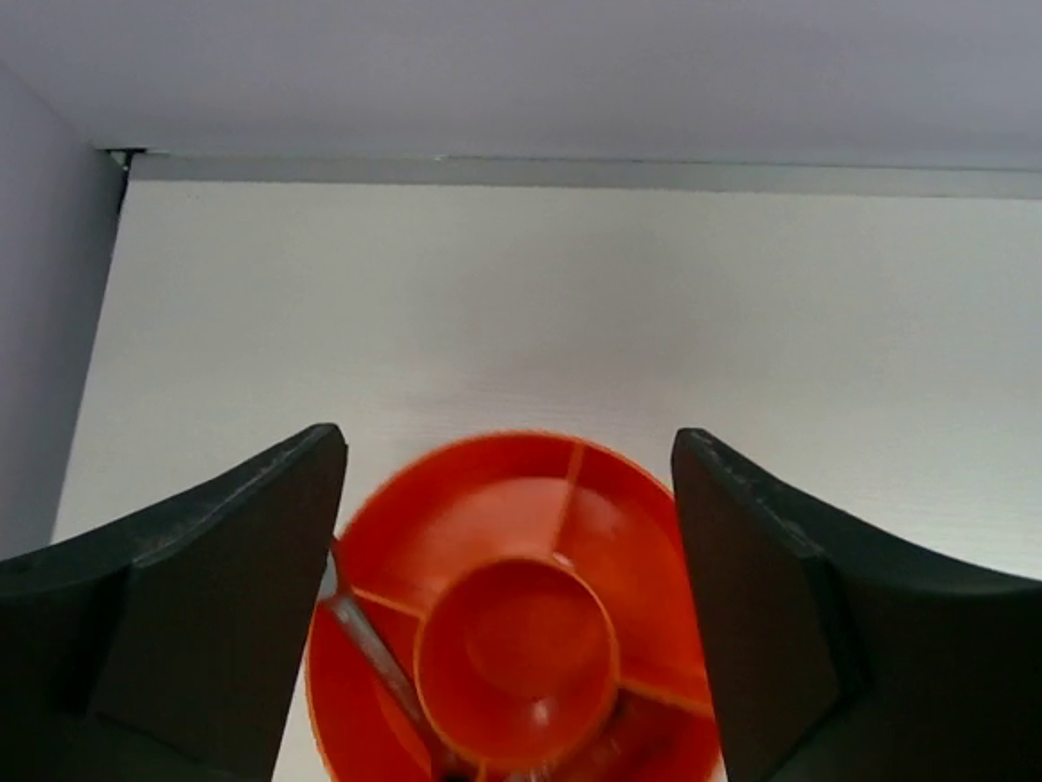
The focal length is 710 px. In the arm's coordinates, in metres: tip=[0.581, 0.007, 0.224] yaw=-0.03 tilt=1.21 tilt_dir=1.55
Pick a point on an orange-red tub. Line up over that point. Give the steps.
Orange-red tub: at (631, 520)
Where the gripper would land: (525, 519)
Error right in the image ≈ 0.041 m
Error up in the image ≈ -0.002 m
Image right, in the arm's axes = (cos(yaw), sin(yaw)) = (cos(-0.03), sin(-0.03)) = (1.000, -0.030)
Image up, in the arm's axes = (-sin(yaw), cos(yaw)) = (0.030, 1.000)
Move = error right * image right + error up * image up = 0.041 * (1.000, -0.030) + (-0.002) * (0.030, 1.000) = (0.041, -0.003) m
Goal = tip + move = (0.581, 0.007) + (0.041, -0.003) = (0.622, 0.004) m
Length of the move = sqrt(0.041^2 + (-0.003)^2) = 0.041 m
Lined up before moving (within 0.02 m)? 0.041 >= 0.02, so no
